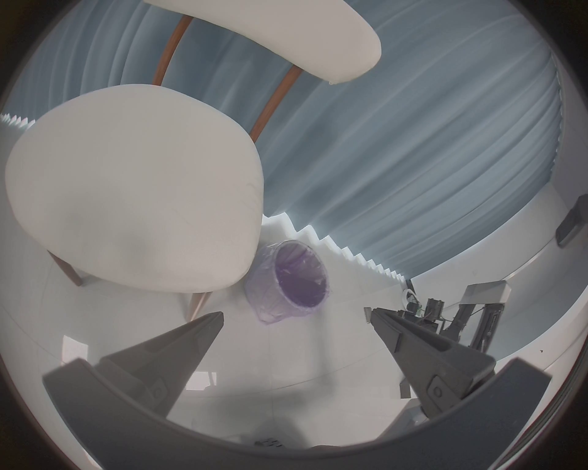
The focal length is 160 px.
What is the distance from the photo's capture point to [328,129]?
0.491 metres

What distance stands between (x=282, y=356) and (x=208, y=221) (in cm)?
60.2

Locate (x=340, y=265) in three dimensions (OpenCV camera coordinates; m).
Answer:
(0.325, 0.211, 1.081)

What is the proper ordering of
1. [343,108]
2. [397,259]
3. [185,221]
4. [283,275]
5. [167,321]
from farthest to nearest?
[397,259] → [283,275] → [343,108] → [167,321] → [185,221]

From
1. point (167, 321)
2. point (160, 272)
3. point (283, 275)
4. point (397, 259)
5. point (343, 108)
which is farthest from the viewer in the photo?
point (397, 259)

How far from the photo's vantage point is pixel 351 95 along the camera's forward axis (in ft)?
1.315

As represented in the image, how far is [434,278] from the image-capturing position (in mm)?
1674

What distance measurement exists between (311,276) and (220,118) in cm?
53.3

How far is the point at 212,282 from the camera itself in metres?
0.127

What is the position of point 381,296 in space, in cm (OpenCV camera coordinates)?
(79.2, 55.1, 126.9)

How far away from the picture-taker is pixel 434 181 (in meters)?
0.671

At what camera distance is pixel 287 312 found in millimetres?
411

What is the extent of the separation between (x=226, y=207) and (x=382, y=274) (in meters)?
1.726

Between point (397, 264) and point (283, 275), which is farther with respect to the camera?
point (397, 264)

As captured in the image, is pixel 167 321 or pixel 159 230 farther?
pixel 167 321

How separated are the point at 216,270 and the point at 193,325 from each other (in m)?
0.066

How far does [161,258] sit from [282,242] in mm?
393

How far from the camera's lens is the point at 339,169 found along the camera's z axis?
26.55 inches

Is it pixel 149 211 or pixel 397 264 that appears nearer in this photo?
pixel 149 211

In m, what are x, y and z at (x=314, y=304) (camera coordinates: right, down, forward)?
(0.062, 0.205, 0.449)

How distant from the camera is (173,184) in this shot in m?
0.131

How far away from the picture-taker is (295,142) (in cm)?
56.1

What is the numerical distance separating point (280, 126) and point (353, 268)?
3.549ft
